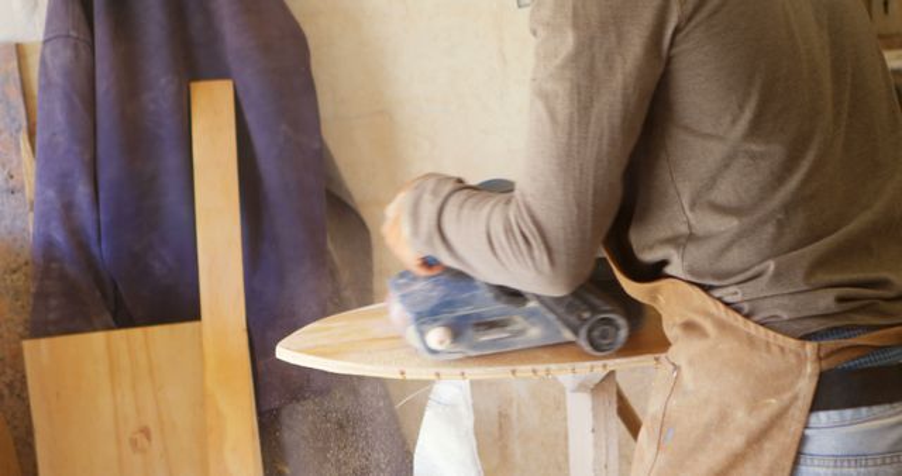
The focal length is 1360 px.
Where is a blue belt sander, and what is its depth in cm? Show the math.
Pixel: (510, 313)
Edges: (392, 307), (643, 316)
Span in the image = √((643 − 392)² + (316 − 307)²) = 251 px
Actual span ≈ 33.7 cm
Distance from the camera = focal length × actual span ÷ span in the image = 1360 × 33.7 ÷ 251 = 182.6 cm
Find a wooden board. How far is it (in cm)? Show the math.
Pixel: (400, 361)
Edges: (279, 347), (657, 358)
Span in the image = √((657 − 279)² + (358 − 347)²) = 378 px
Actual span ≈ 52.0 cm
Distance from the camera = focal length × actual span ÷ span in the image = 1360 × 52.0 ÷ 378 = 187.1 cm
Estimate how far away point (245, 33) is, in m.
2.45
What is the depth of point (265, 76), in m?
2.47
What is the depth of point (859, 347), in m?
1.59
